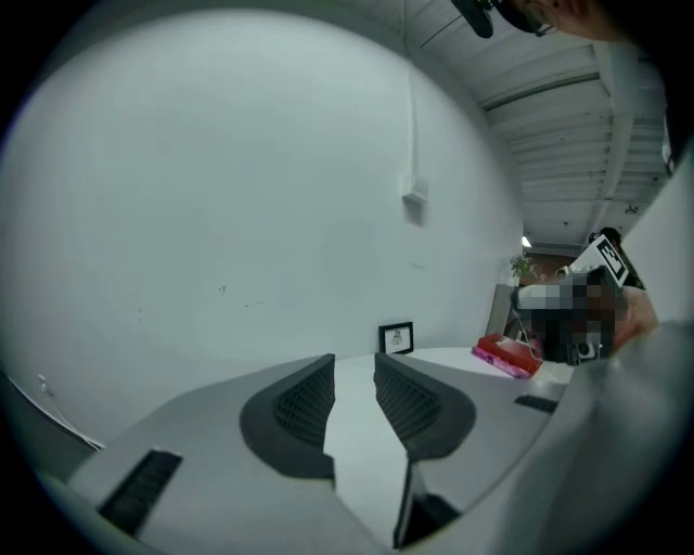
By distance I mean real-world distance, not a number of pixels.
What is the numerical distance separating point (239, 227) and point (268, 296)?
17.8 cm

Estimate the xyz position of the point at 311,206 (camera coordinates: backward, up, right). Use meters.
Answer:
(-0.390, 0.179, -0.093)

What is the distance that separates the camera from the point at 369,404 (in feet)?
1.03

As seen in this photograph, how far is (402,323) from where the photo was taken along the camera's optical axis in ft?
1.84

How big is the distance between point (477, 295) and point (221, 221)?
1.21 m

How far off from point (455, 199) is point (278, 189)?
738 millimetres

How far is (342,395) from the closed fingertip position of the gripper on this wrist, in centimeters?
32.3

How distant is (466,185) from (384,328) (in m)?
0.82

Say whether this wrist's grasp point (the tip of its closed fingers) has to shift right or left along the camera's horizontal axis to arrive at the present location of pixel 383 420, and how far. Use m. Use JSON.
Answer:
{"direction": "right", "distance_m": 0.064}

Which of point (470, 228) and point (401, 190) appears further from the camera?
point (470, 228)

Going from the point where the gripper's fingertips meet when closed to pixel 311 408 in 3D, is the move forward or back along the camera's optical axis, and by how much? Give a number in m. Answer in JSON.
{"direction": "back", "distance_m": 0.036}

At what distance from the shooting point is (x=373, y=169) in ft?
1.47

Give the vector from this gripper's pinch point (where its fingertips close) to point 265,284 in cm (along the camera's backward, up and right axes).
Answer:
(-25.9, 3.5, -20.9)

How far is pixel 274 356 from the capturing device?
0.39m

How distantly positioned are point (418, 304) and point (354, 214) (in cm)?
40.7

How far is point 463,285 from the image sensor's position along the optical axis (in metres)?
0.74

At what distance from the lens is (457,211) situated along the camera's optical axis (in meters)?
0.65

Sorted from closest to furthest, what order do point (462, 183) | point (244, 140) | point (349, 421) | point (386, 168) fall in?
point (349, 421) < point (244, 140) < point (386, 168) < point (462, 183)

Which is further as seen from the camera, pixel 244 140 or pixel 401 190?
pixel 401 190

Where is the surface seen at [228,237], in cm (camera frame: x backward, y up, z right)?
(-31.9, 8.9, -27.4)

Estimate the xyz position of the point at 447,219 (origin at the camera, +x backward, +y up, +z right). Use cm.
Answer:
(-61.9, 24.7, 42.2)

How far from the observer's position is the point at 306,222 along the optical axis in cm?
39.1

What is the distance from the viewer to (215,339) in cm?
32.5

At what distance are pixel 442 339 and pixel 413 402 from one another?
0.82 metres

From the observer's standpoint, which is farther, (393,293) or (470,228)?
(470,228)

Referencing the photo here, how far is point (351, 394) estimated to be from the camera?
1.130 feet

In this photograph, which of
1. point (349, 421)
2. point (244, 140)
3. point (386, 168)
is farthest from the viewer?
point (386, 168)
